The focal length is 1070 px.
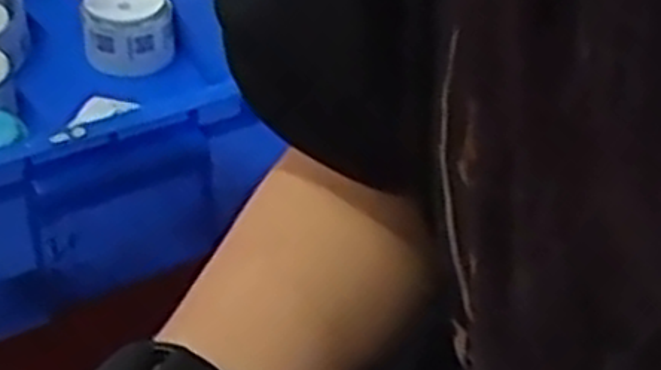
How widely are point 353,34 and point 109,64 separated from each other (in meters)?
0.642

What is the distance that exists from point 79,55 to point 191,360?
0.726m

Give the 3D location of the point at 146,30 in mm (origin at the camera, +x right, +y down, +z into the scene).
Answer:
(-148, -124, 884)

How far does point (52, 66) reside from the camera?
94.1 centimetres

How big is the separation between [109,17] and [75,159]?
0.282m

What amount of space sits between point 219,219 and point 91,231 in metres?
0.093

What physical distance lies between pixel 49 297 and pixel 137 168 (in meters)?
0.127

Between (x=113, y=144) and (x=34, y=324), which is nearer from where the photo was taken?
(x=113, y=144)

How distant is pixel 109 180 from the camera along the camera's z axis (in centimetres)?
63.7

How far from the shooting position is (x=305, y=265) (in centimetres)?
31.5

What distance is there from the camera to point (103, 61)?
884 millimetres

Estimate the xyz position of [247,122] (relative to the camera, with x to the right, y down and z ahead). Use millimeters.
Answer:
(-51, -38, 668)

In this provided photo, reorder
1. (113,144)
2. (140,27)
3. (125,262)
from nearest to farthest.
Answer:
(113,144), (125,262), (140,27)

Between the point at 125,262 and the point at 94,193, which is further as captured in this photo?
the point at 125,262

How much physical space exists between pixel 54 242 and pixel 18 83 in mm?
247

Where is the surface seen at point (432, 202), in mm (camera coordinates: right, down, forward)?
(29, 5, 305)

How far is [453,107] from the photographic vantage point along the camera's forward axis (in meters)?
0.210

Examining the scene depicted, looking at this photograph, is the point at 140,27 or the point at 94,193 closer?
the point at 94,193

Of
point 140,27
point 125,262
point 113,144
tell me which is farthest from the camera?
point 140,27

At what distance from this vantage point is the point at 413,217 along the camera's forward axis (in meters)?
0.317

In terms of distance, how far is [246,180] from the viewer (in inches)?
27.68

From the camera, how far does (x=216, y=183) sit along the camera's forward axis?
685 millimetres

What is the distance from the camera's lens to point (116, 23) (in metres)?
0.876
